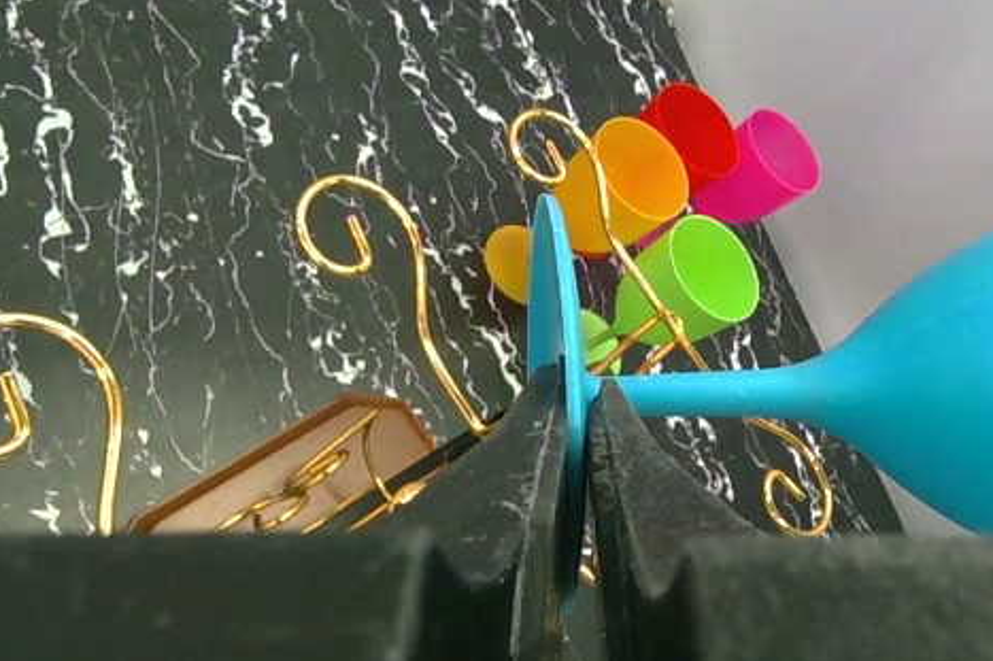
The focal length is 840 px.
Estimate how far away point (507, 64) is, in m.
0.803
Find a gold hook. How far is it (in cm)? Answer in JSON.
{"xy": [22, 430], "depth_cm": 44.1}
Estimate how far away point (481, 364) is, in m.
0.644
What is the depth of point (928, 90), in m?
0.822
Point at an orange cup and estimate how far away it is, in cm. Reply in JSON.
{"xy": [645, 175], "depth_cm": 61.3}
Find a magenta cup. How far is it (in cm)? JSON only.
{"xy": [779, 164], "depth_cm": 72.9}
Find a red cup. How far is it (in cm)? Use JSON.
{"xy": [683, 113], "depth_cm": 67.5}
